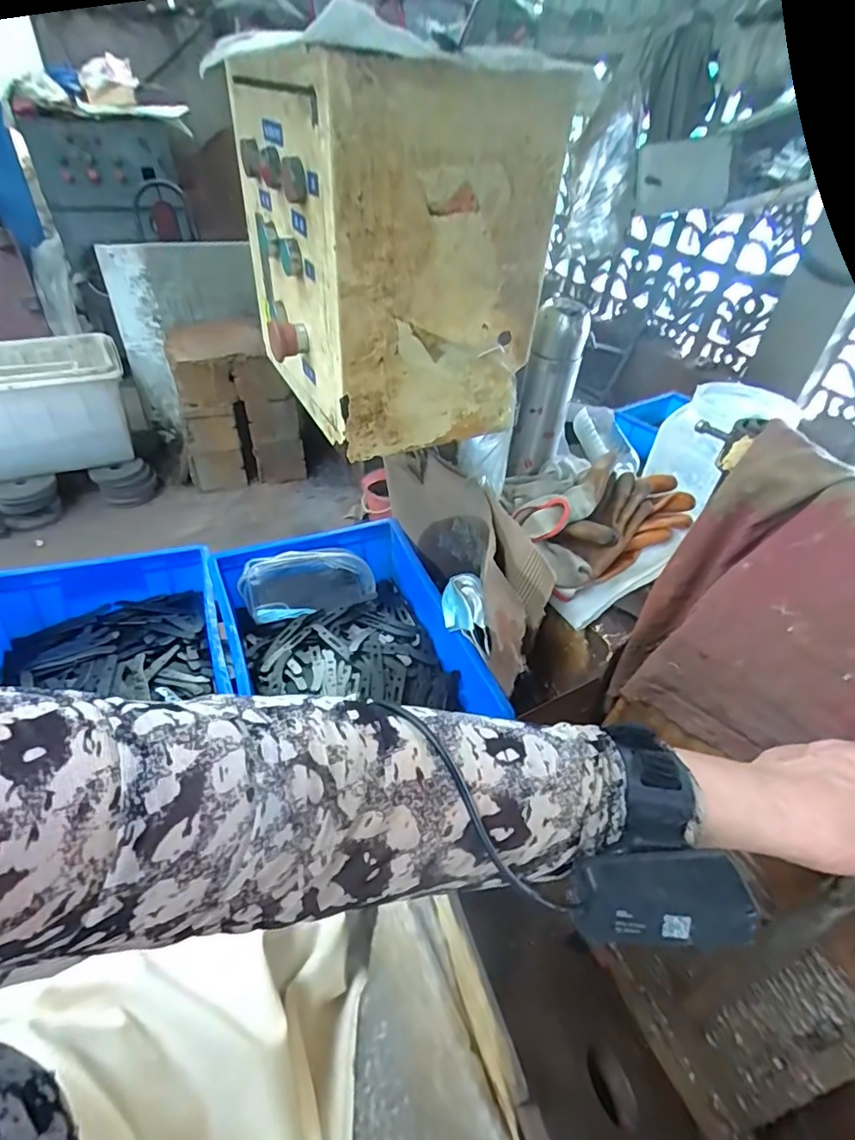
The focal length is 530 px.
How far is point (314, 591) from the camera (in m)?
0.834
